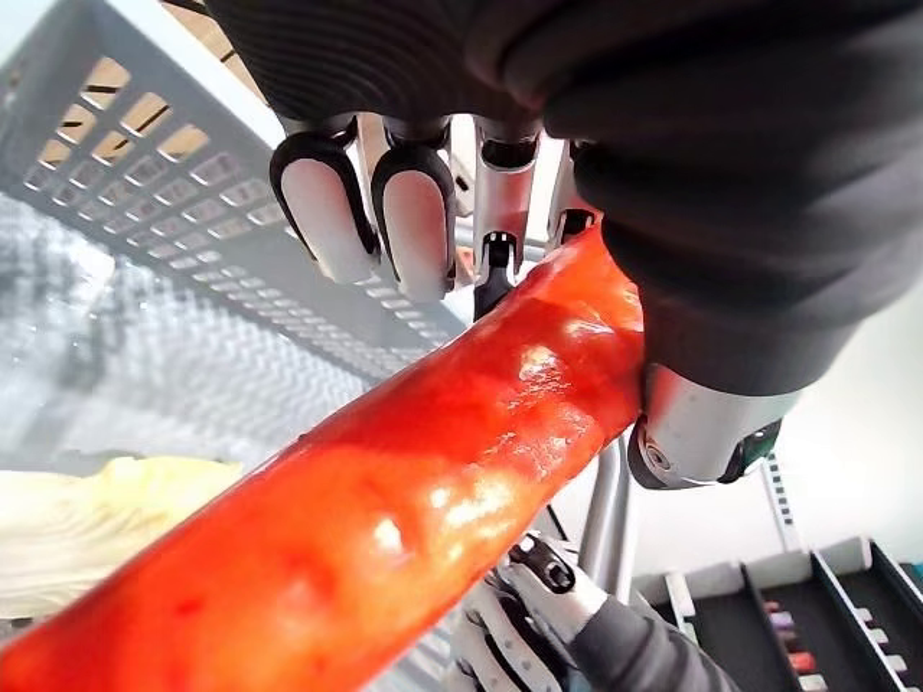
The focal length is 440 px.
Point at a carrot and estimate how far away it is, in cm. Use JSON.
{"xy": [312, 573], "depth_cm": 7.2}
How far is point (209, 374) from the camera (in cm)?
31.7
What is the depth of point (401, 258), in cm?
10.8
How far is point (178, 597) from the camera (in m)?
0.068
